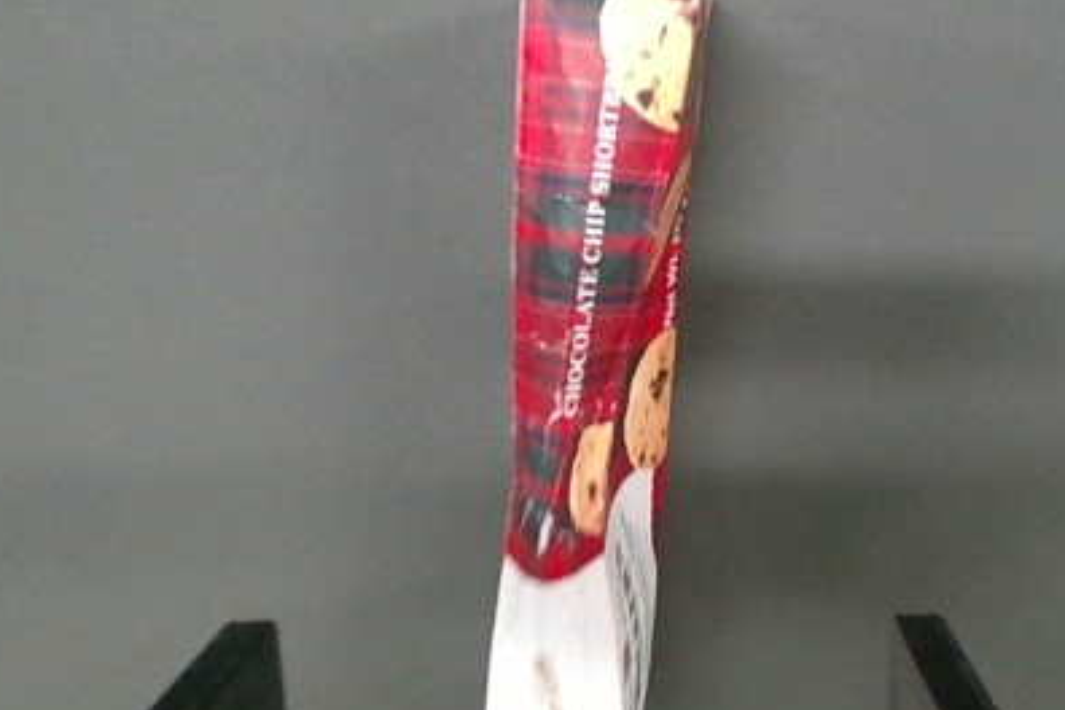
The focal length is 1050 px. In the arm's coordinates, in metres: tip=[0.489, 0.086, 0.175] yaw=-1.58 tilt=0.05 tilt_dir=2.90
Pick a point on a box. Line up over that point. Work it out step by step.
Box: at (587, 439)
Spot straight below the gripper: (608, 419)
Offset right in the image: about -0.005 m
Offset up in the image: about -0.004 m
Image right, in the arm's axes = (cos(yaw), sin(yaw)) = (cos(-1.58), sin(-1.58)) = (-0.009, -1.000)
Image up, in the arm's axes = (-sin(yaw), cos(yaw)) = (1.000, -0.009)
Move = offset right * image right + offset up * image up = -0.005 * (-0.009, -1.000) + (-0.004) * (1.000, -0.009) = (-0.004, 0.005) m
Target = tip + move = (0.489, 0.086) + (-0.004, 0.005) = (0.485, 0.091) m
Distance to move = sqrt((-0.004)^2 + 0.005^2) = 0.006 m
Lined up already (within 0.02 m)? 0.006 < 0.02, so yes
